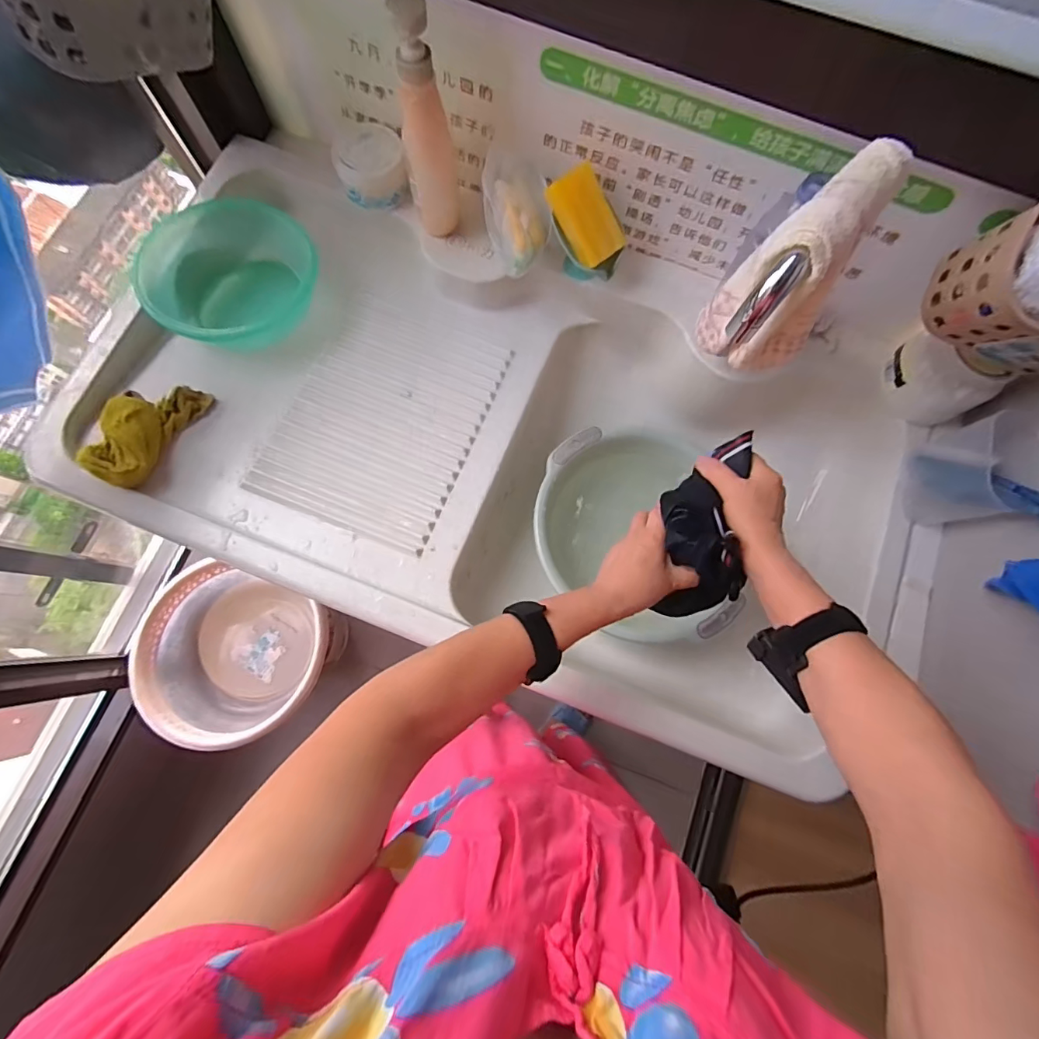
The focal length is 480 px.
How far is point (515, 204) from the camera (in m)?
0.600
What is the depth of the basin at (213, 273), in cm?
66.6
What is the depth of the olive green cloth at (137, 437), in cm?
60.1
